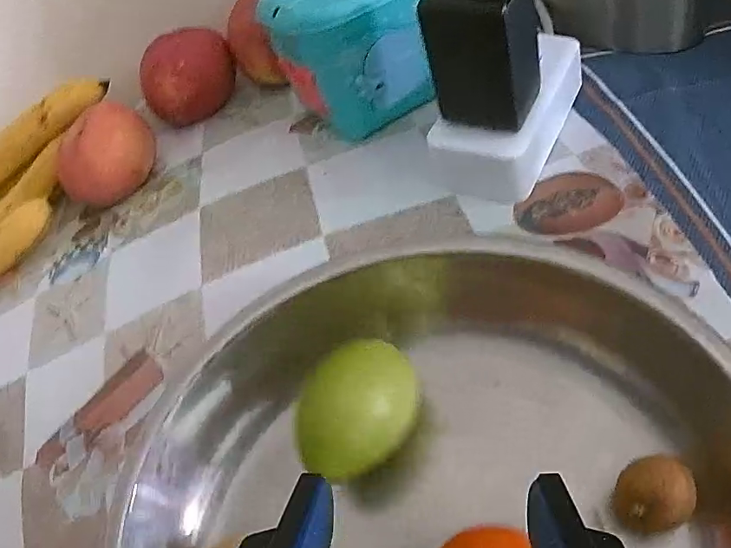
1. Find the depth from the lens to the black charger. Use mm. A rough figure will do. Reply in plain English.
The depth is 170mm.
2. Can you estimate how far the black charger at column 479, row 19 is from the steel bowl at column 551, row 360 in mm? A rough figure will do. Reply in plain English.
132mm
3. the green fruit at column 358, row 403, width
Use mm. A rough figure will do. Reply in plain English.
It's about 51mm across.
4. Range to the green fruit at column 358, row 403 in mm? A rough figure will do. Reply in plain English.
About 174mm from the camera.
